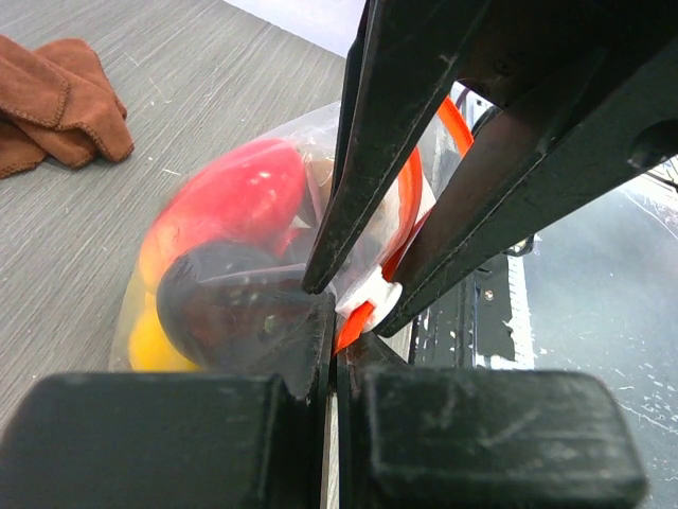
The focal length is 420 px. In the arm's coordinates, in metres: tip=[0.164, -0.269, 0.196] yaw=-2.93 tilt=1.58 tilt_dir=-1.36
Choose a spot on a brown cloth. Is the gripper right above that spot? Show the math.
Brown cloth: pixel (61, 111)
Where the gripper would land: (253, 444)
Gap right in the picture ≈ -0.203 m
Gap up in the picture ≈ 0.235 m
Picture right, in the arm's axes = (cos(yaw), sin(yaw)) = (cos(-2.93), sin(-2.93)) = (-0.978, -0.210)
Picture up, in the arm's axes = (-sin(yaw), cos(yaw)) = (0.210, -0.978)
Move = gap right × picture right + gap up × picture up = -0.203 × (-0.978, -0.210) + 0.235 × (0.210, -0.978) = (0.248, -0.187) m
Goal = tip + move = (0.164, -0.269) + (0.248, -0.187) = (0.412, -0.456) m
Distance to move = √(0.248² + (-0.187)²) = 0.311 m
Lined up (within 0.02 m)? 0.311 ≥ 0.02, so no
